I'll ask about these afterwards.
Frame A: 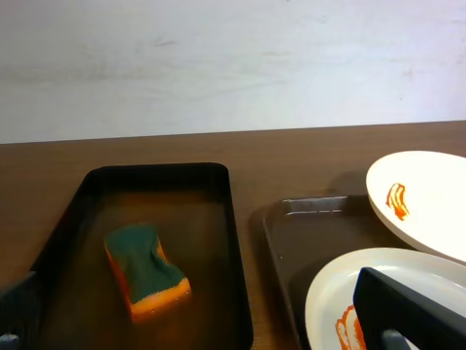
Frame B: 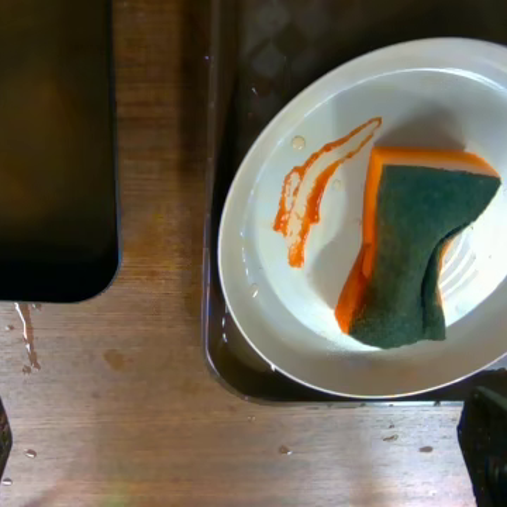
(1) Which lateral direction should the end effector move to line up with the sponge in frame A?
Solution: left
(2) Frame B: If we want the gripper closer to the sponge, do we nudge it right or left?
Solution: right
